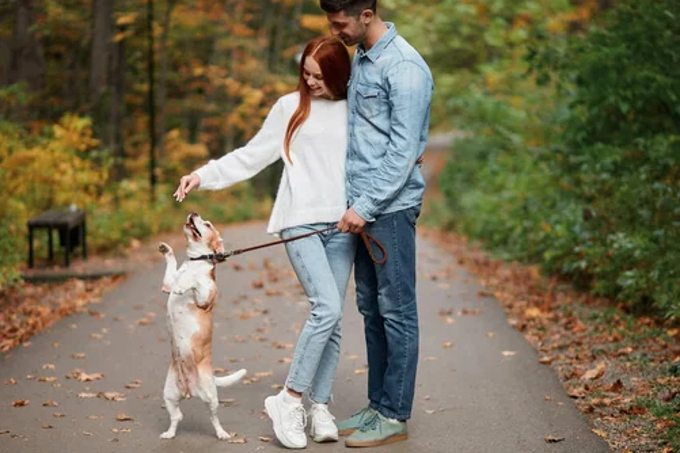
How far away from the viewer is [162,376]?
25.0ft

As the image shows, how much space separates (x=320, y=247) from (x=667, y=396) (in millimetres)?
2525

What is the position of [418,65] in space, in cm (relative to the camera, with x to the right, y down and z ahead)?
(42, -85, 541)

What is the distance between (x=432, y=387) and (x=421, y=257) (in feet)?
30.7

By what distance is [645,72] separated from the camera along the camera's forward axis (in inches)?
430

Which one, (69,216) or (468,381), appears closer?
(468,381)

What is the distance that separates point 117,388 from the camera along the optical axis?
7.18 m

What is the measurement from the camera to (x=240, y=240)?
18.5 meters

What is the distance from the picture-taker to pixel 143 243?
1772cm

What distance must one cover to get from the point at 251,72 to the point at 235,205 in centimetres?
394

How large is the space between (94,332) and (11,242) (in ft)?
6.22

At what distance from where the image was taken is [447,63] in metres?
28.8

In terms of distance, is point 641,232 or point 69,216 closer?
point 641,232

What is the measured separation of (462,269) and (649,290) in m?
5.95

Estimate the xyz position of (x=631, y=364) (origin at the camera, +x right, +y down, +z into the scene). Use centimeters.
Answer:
(212, 100, 748)

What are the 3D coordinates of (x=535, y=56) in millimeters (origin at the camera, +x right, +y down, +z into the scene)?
(2479, -2161, 12996)

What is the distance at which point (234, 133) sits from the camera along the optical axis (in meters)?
32.8

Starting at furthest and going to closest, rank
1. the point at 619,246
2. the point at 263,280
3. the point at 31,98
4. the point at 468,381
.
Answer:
the point at 31,98, the point at 263,280, the point at 619,246, the point at 468,381

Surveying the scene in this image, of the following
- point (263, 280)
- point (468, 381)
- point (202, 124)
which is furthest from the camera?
point (202, 124)

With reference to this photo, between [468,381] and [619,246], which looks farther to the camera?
[619,246]

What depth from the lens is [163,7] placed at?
25.8 metres

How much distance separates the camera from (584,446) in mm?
5584

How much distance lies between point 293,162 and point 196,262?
0.76 m
